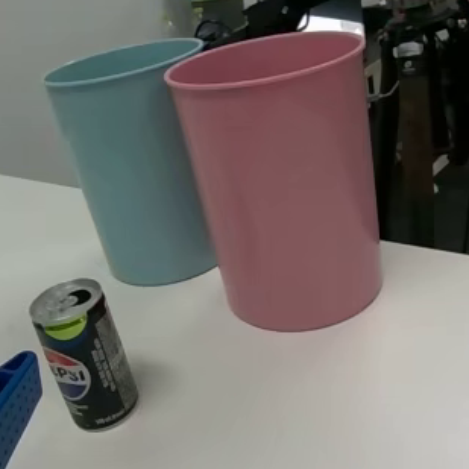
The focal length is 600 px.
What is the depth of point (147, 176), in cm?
56.6
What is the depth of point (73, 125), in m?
0.551
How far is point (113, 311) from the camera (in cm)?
58.7
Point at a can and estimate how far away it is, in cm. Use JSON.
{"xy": [87, 358], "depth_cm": 41.7}
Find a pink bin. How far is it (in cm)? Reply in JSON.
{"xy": [286, 190], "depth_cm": 45.1}
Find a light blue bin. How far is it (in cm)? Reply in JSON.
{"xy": [126, 160], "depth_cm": 55.6}
